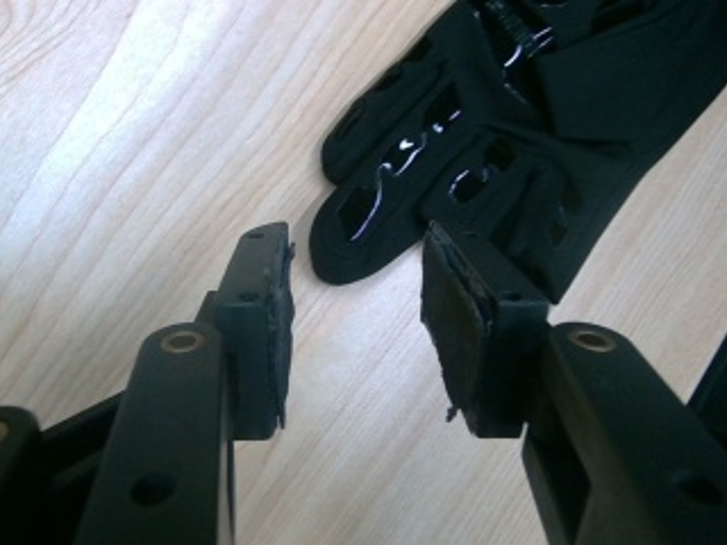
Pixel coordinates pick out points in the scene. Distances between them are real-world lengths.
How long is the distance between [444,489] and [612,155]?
0.449 feet

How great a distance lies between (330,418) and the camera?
6.48 inches

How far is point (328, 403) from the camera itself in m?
0.165

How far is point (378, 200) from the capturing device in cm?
16.3

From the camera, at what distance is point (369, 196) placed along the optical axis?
162mm

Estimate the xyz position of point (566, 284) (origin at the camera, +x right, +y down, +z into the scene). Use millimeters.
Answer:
(70, 4, 177)

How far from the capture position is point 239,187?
0.164m

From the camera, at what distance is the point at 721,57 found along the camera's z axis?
0.213 m

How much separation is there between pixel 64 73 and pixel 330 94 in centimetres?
8.8

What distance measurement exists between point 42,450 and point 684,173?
0.241 meters

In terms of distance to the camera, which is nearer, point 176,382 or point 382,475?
point 176,382

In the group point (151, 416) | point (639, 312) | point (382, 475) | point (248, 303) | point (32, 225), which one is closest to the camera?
point (151, 416)

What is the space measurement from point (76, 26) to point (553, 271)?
178mm

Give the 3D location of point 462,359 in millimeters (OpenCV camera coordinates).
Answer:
(18, 16, 91)

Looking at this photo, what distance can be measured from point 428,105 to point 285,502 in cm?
14.1

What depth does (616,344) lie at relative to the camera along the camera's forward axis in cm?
7.7

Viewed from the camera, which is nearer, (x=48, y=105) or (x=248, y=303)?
(x=248, y=303)

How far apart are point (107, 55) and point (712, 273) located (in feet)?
0.803

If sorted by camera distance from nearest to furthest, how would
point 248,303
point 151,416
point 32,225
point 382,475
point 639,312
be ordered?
1. point 151,416
2. point 248,303
3. point 32,225
4. point 382,475
5. point 639,312

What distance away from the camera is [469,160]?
17.2 centimetres

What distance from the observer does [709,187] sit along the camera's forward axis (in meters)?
0.217

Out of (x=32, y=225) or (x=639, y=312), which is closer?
(x=32, y=225)

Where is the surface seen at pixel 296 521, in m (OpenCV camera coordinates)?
(-0.022, 0.081, 0.158)
